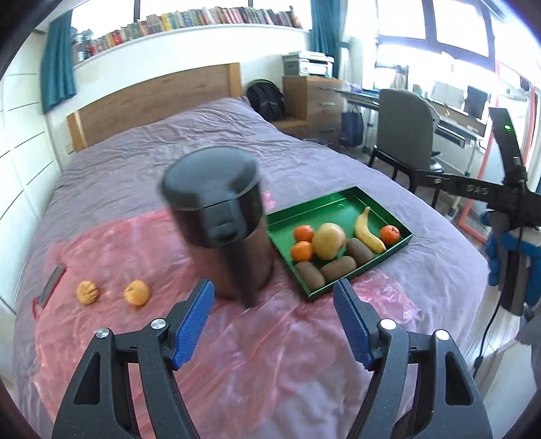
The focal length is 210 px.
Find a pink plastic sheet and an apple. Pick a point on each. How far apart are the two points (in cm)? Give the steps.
Pink plastic sheet: at (257, 355), depth ≈ 27.0 cm
Apple: at (328, 240), depth ≈ 38.0 cm
Gap across the image ≈ 21.1 cm
Depth gap = 38.0 - 27.0 = 11.0 cm
Distance = √(gap across the image² + depth gap²) = √(21.1² + 11.0²) = 23.8 cm
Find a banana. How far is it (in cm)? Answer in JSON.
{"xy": [362, 229], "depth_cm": 42.2}
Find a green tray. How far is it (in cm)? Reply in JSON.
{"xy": [342, 199], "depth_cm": 54.7}
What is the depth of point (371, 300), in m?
0.297
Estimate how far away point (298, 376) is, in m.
0.238
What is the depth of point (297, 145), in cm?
90.2
